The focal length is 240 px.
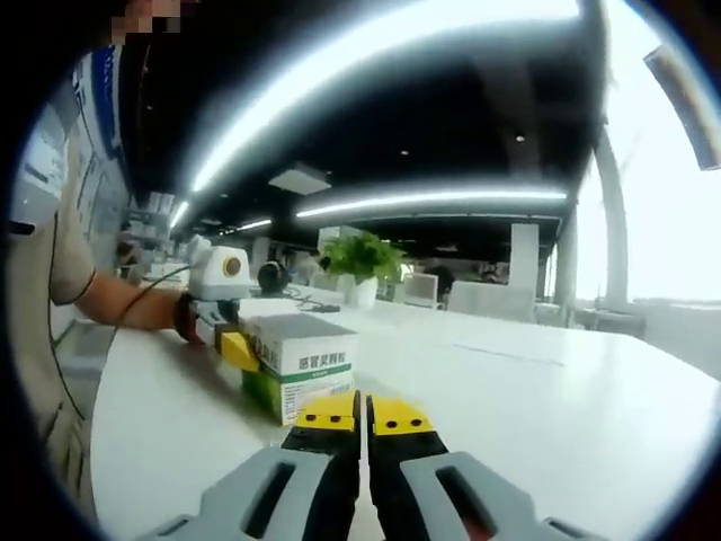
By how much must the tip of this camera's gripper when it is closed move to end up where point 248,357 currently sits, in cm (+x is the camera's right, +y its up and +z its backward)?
(-11.1, -0.9, -3.8)

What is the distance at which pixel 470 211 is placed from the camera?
13.804ft

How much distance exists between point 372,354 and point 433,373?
0.11 meters

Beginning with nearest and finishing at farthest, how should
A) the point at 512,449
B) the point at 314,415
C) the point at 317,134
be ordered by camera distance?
1. the point at 314,415
2. the point at 512,449
3. the point at 317,134

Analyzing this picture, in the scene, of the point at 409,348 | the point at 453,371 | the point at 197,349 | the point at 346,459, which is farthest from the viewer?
the point at 409,348

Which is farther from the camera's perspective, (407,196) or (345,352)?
(407,196)

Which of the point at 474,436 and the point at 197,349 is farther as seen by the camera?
the point at 197,349

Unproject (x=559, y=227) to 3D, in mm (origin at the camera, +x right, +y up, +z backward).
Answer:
(3915, 1064, -3796)

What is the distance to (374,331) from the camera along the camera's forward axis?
0.55 m

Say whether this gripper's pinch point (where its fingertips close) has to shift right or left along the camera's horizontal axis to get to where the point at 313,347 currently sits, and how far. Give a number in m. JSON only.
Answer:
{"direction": "left", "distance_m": 0.055}

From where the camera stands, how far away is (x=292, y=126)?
251.0cm

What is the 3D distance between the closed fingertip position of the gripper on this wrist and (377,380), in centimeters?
16.3

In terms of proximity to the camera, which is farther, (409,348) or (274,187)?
(274,187)

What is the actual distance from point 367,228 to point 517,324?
483.9 cm

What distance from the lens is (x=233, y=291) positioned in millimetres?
263

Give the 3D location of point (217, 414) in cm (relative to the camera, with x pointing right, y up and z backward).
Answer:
(-12.5, -11.0, -14.0)

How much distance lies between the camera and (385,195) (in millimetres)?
4198

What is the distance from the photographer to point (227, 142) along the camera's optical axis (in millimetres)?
2577

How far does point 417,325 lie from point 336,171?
11.607 ft

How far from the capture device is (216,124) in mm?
2175

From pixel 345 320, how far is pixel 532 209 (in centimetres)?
465.1

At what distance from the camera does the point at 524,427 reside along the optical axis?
156 millimetres

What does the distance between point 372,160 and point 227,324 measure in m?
3.55

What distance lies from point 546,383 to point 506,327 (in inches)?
22.91

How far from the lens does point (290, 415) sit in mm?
156

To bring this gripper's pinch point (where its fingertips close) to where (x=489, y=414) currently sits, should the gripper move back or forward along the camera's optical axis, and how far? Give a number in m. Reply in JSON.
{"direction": "forward", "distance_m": 0.064}

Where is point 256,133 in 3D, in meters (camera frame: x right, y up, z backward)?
(-1.592, 1.979, -2.551)
